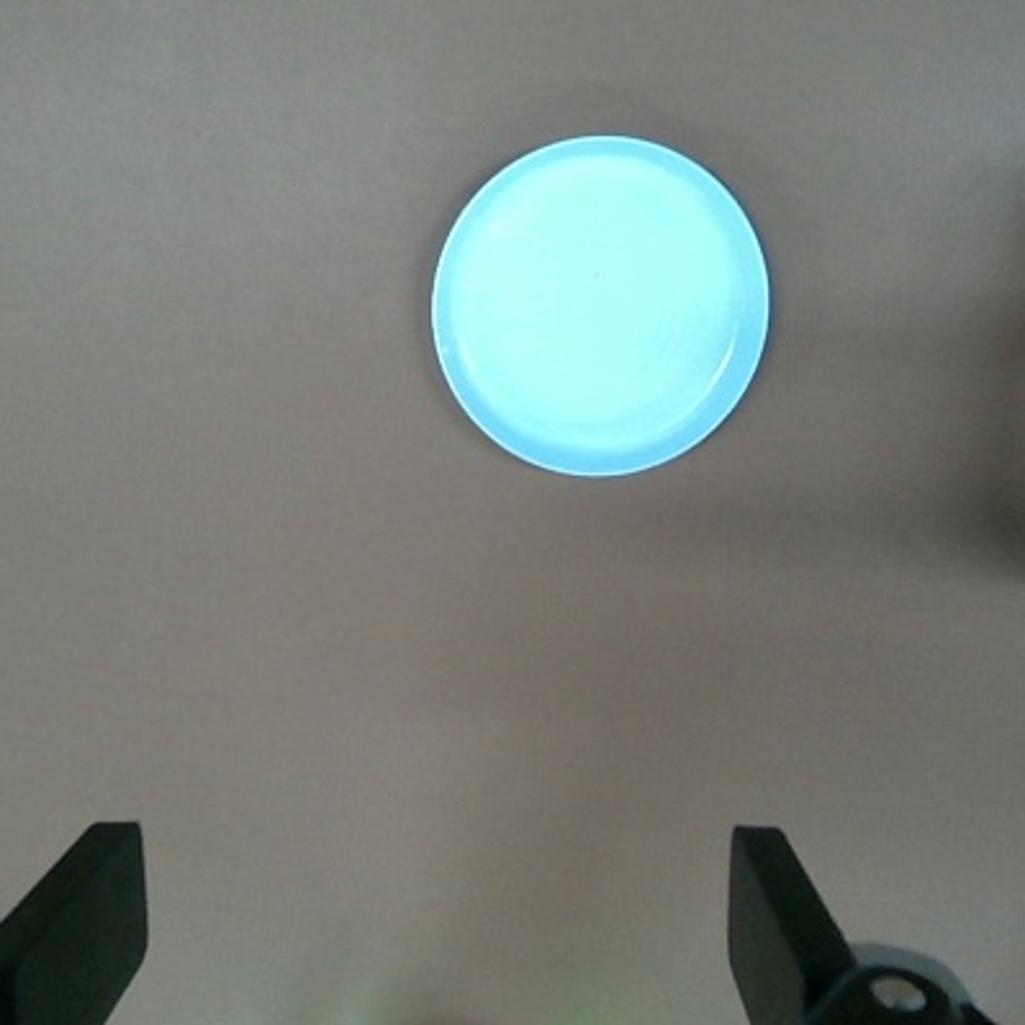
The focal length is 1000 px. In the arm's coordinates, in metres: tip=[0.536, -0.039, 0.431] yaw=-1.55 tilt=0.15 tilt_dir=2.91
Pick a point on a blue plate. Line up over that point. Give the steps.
Blue plate: pixel (602, 283)
Going straight down, the gripper lands at: (508, 442)
Offset right in the image ≈ 0.054 m
Offset up in the image ≈ 0.088 m
Image right, in the arm's axes = (cos(yaw), sin(yaw)) = (cos(-1.55), sin(-1.55)) = (0.021, -1.000)
Image up, in the arm's axes = (-sin(yaw), cos(yaw)) = (1.000, 0.021)
Move = offset right · image right + offset up · image up = 0.054 · (0.021, -1.000) + 0.088 · (1.000, 0.021) = (0.089, -0.052) m
New position = tip + move = (0.536, -0.039) + (0.089, -0.052) = (0.625, -0.091) m
Distance to move = √(0.089² + (-0.052)²) = 0.103 m
Lined up already (within 0.02 m)? 0.103 ≥ 0.02, so no
